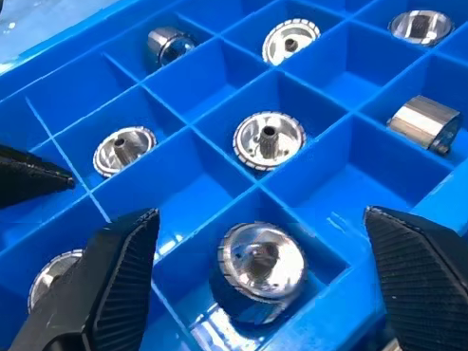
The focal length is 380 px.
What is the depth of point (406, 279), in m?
0.083
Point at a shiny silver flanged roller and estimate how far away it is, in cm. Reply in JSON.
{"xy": [258, 276], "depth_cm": 13.7}
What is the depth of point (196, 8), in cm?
25.1
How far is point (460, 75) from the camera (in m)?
0.171
